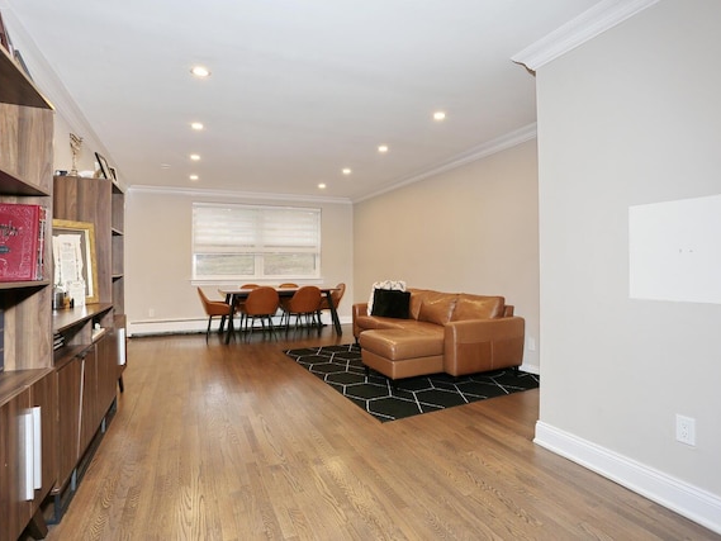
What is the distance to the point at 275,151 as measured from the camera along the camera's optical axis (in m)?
4.84

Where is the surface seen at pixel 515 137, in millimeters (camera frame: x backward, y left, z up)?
(-4256, -1681, 1443)

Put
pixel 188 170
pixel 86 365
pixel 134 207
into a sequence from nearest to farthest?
1. pixel 86 365
2. pixel 188 170
3. pixel 134 207

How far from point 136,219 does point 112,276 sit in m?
4.31

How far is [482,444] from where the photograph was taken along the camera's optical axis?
2.59m

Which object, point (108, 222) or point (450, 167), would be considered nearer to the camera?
point (108, 222)

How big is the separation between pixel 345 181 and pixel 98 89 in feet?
12.8

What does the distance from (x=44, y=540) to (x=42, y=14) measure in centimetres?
263

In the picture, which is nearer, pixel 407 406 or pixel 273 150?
pixel 407 406

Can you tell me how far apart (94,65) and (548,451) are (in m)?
3.95

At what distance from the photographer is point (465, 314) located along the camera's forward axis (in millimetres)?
4639

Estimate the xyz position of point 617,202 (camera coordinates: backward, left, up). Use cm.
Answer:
(-213, -141, 37)

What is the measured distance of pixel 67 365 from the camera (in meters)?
2.00

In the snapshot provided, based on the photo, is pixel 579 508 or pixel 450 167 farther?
pixel 450 167

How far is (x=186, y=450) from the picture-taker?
8.51 feet

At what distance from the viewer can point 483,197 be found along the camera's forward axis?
485 centimetres

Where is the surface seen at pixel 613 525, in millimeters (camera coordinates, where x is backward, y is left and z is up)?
(-1757, -1146, -1150)

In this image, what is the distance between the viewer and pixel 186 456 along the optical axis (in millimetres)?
2508

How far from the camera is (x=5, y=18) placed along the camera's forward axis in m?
2.23

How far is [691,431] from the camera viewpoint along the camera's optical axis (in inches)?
71.2

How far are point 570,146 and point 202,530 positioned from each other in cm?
282

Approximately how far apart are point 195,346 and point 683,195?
19.2 ft

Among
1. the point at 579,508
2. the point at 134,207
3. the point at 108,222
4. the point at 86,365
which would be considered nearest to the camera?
the point at 579,508
